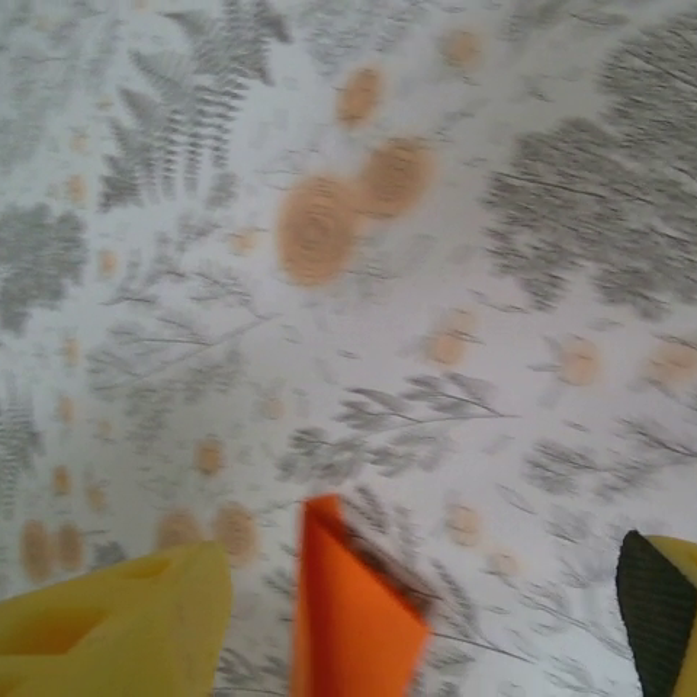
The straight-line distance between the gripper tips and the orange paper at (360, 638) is 14.5cm.
